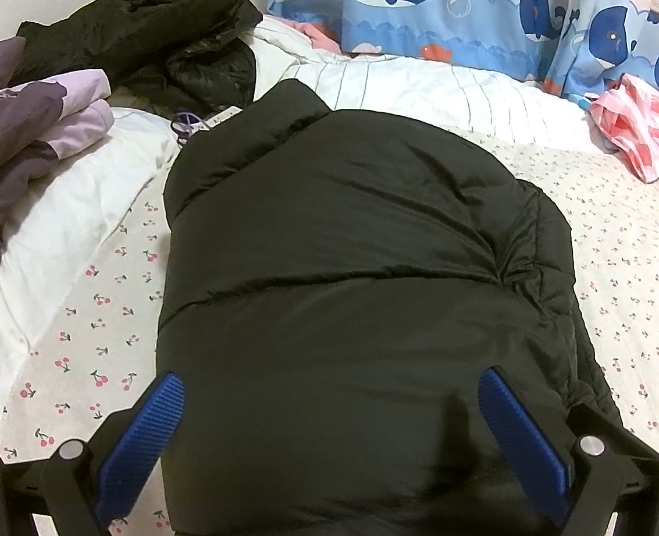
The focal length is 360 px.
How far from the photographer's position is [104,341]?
0.909 ft

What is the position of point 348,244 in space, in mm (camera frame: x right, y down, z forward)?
(10, -13, 193)

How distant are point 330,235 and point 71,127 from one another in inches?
14.37

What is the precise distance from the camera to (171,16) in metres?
0.468

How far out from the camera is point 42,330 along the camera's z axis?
24.9 cm

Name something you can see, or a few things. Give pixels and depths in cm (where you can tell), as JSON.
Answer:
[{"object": "black puffer jacket", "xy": [359, 279], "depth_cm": 18.3}, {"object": "pink checked bag", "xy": [644, 122]}, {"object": "crumpled black jacket", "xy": [143, 29], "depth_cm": 45.4}, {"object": "cherry-print bed sheet", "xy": [638, 291], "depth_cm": 35.3}, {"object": "white striped duvet", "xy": [446, 87], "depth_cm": 74.8}]

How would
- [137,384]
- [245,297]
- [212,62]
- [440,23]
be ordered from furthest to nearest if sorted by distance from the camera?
[440,23] → [212,62] → [137,384] → [245,297]

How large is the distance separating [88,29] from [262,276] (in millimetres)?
646

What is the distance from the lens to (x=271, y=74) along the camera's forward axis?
71.2cm

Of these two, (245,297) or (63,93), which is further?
(63,93)

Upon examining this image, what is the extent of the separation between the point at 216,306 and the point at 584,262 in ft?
1.490

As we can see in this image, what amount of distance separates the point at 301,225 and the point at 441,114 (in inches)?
24.57

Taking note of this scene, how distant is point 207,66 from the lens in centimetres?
58.7

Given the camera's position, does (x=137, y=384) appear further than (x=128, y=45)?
No

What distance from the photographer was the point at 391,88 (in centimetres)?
72.7

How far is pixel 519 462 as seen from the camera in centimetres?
7.6

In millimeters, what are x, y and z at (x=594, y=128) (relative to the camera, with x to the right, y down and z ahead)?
(693, -366, 693)

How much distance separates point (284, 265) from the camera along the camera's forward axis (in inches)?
7.26
